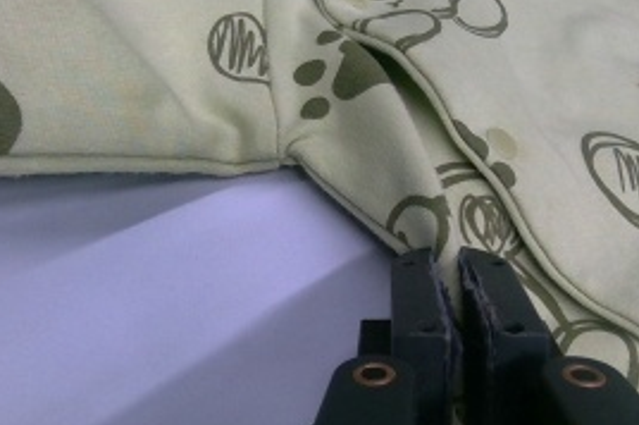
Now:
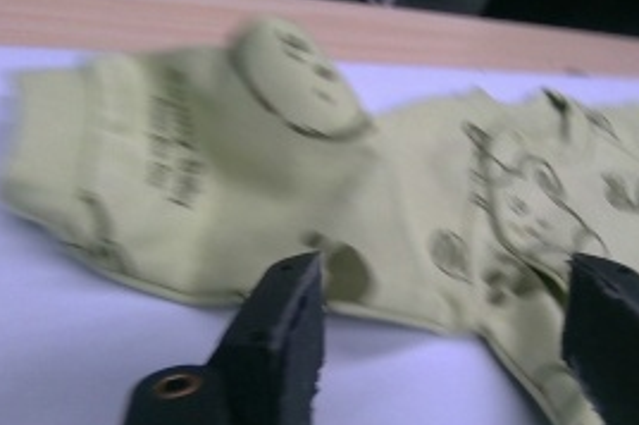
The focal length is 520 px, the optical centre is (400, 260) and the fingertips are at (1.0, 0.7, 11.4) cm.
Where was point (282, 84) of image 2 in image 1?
out of view
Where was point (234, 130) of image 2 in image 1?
out of view
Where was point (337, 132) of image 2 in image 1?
out of view
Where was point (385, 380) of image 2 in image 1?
[137, 266]
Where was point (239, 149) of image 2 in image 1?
out of view
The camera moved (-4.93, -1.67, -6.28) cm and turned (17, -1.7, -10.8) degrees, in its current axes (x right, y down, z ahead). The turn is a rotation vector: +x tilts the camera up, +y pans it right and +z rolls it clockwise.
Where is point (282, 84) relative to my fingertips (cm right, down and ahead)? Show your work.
In image 1: out of view, so can't triangulate
Estimated depth: about 16.1 cm
Right of the camera = (x - centre x) * depth / focal length = (282 - 400) * 16.1 / 520 = -3.7 cm
Down from the camera = (y - centre y) * depth / focal length = (84 - 260) * 16.1 / 520 = -5.4 cm
From the fingertips = (right, down, depth) - fingertips = (-3.7, -5.4, 16.1) - (1.0, 0.7, 11.4) = (-4.7, -6.1, 4.7) cm
Between the fingers? no
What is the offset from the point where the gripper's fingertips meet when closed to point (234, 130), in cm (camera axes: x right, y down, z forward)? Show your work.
In image 1: out of view, so can't triangulate
Estimated depth: about 16.6 cm
Right of the camera = (x - centre x) * depth / focal length = (234 - 400) * 16.6 / 520 = -5.3 cm
Down from the camera = (y - centre y) * depth / focal length = (130 - 260) * 16.6 / 520 = -4.2 cm
From the fingertips = (right, down, depth) - fingertips = (-5.3, -4.2, 16.6) - (1.0, 0.7, 11.4) = (-6.3, -4.9, 5.2) cm
Between the fingers? no
